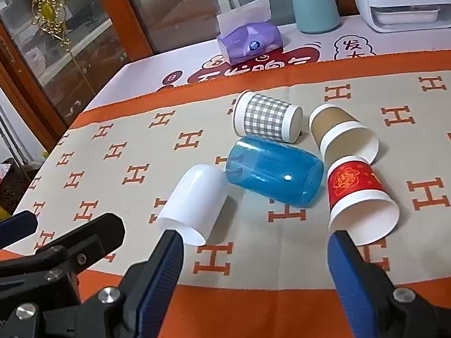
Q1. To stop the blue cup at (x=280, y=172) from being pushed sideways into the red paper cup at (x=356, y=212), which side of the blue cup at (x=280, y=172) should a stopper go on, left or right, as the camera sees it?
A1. right

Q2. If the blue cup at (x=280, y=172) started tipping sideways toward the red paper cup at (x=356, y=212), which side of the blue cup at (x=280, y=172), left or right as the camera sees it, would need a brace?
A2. right

